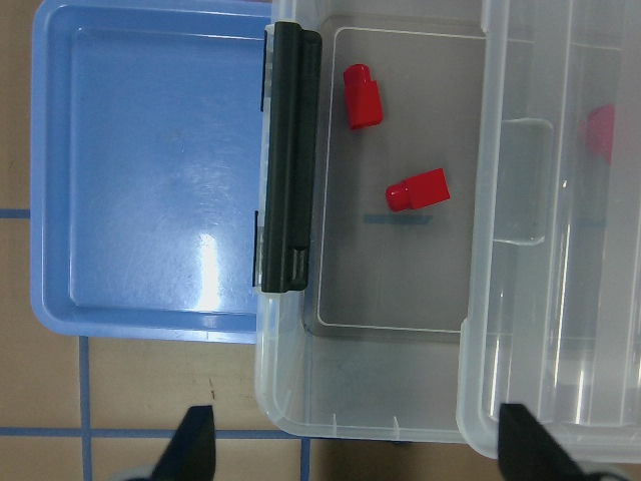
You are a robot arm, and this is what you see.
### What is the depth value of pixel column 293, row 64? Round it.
12 in

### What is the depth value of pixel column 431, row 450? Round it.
20 in

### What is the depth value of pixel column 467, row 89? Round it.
19 in

